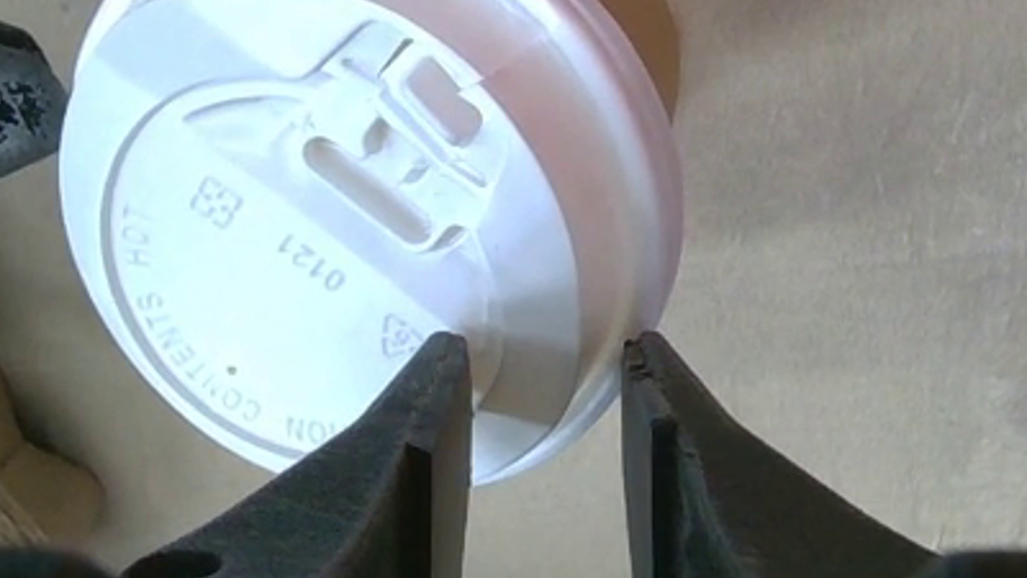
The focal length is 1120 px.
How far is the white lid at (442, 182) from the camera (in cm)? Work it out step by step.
Real size: about 8.4 cm
Opposite edges: (59, 154), (682, 201)
Apparent size = sqrt((682 - 59)^2 + (201 - 154)^2) = 625 px
Depth = focal length * real size / apparent size = 1120 * 8.4 / 625 = 15.1 cm
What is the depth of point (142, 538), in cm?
33.3
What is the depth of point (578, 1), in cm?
14.1
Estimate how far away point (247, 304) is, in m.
0.151
